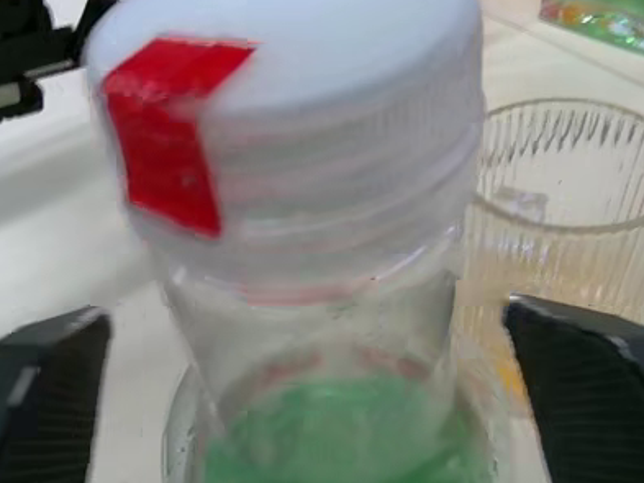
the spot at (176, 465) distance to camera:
4.4 in
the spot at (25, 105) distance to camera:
8.9 in
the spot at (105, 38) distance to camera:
2.4 in
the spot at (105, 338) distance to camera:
3.8 in
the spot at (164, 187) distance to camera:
2.5 in
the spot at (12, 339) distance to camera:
3.0 in
